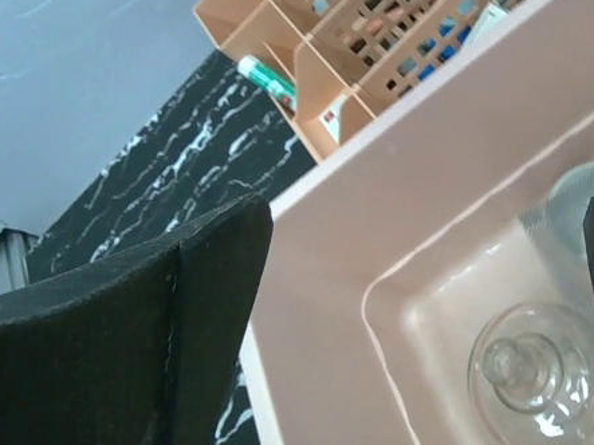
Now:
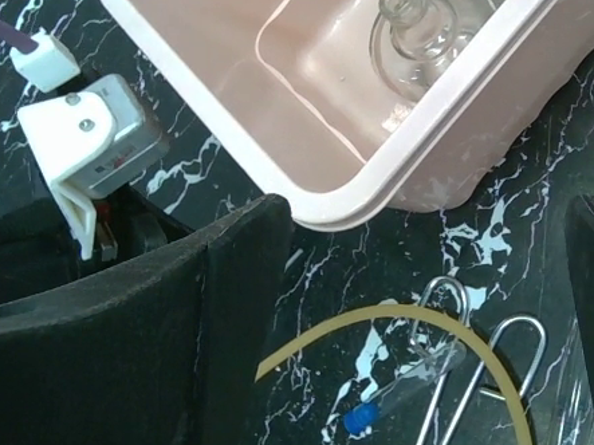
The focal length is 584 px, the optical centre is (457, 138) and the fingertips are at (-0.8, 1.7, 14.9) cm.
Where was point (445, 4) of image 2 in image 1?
[551, 349]
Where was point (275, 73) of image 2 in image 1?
[370, 333]
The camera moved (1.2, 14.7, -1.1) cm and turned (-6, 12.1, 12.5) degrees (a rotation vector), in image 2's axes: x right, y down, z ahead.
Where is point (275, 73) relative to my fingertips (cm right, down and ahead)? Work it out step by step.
Match in image 1: (370, 333)
Lens distortion: small
With the camera's turn undone = (370, 333) rotated by (6, -12.1, -12.5) degrees = (283, 303)
Parallax in y = 303 - 73 = 230 px
Pixels from centre = 303 - 138 = 165 px
Depth = (focal length · move down - pixels from centre · move ahead) / parallax = (584 · 14.7 - 165 · (-1.1)) / 230 = (8584.8 - (-181.5)) / 230 = 8766.3 / 230 = 38.1 cm
Right of the camera = (x - centre x) · depth / focal length = (275 - 457) · 38.1 / 584 = -11.9 cm
Down from the camera = (y - centre y) · depth / focal length = (73 - 138) · 38.1 / 584 = -4.2 cm
From the fingertips = (right, down, depth) - fingertips = (-11.9, -4.2, 38.1) - (-0.8, 1.7, 14.9) = (-11.1, -5.9, 23.2) cm
Would closing now pinch that exact spot? no
